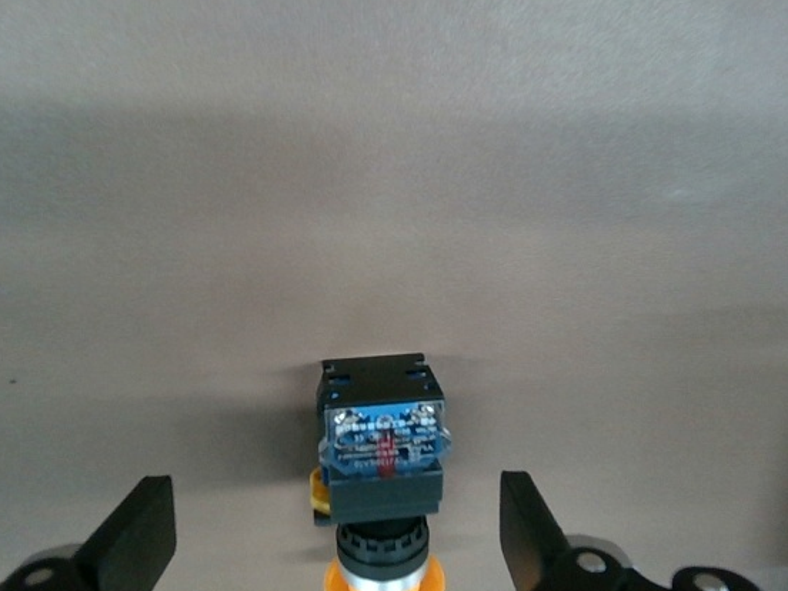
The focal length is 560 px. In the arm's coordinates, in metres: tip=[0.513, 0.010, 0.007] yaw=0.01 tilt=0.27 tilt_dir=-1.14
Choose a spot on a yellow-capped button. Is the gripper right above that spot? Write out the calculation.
Yellow-capped button: at (384, 500)
Where the gripper would land: (341, 485)
Gap right in the picture ~ 0.012 m
Gap up in the picture ~ 0.001 m
Picture right, in the arm's axes = (cos(yaw), sin(yaw)) = (cos(0.01), sin(0.01)) = (1.000, 0.010)
Picture up, in the arm's axes = (-sin(yaw), cos(yaw)) = (-0.010, 1.000)
Move = gap right * picture right + gap up * picture up = 0.012 * (1.000, 0.010) + 0.001 * (-0.010, 1.000) = (0.012, 0.001) m
Target = tip + move = (0.513, 0.010) + (0.012, 0.001) = (0.525, 0.011) m
Length of the move = sqrt(0.012**2 + 0.001**2) = 0.012 m
Lined up (within 0.02 m)? 0.012 < 0.02, so yes
